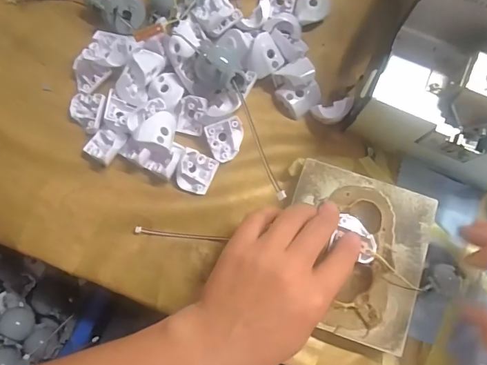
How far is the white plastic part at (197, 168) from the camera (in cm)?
31.9
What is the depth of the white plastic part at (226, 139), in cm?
32.8
